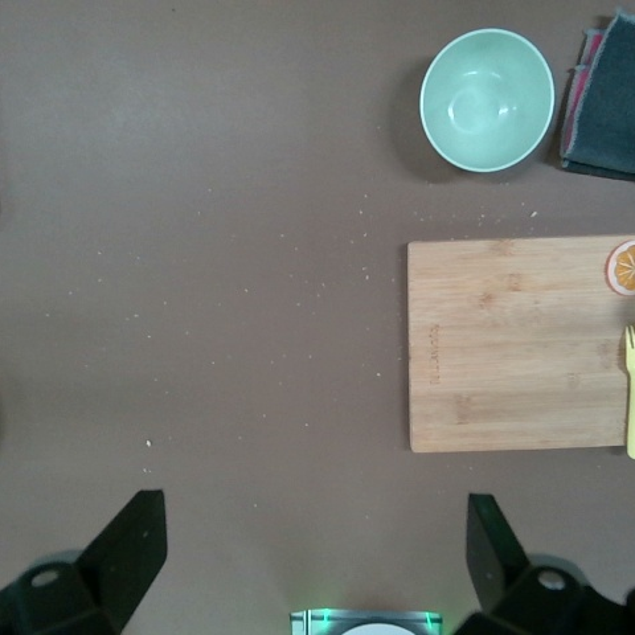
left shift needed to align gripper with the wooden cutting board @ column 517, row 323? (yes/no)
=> no
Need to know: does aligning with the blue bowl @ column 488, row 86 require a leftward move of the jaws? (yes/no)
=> no
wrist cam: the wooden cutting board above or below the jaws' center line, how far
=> 11 millimeters up
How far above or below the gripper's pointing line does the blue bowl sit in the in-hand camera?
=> 243 millimeters up
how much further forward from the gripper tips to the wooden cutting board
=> about 383 millimeters
